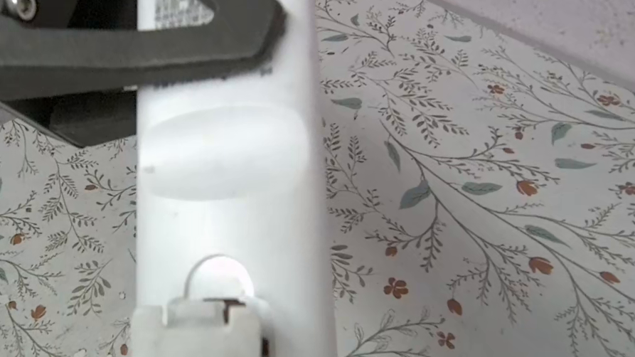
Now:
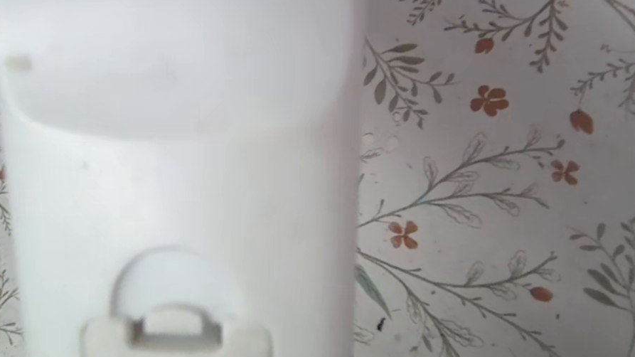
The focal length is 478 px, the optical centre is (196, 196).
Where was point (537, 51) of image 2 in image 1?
[424, 258]
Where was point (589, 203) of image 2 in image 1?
out of view
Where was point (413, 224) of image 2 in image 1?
out of view
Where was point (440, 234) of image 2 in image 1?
out of view
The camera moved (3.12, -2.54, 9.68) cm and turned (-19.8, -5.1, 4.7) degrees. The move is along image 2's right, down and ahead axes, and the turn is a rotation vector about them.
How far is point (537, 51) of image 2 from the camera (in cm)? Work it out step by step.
Same point in image 1: (424, 258)
Lens distortion: small, but non-square pixels can throw off triangulation
Depth by eye ≈ 24.1 cm
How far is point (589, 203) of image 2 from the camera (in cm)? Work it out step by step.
Same point in image 1: out of view, so can't triangulate
Depth by eye ≈ 21.0 cm
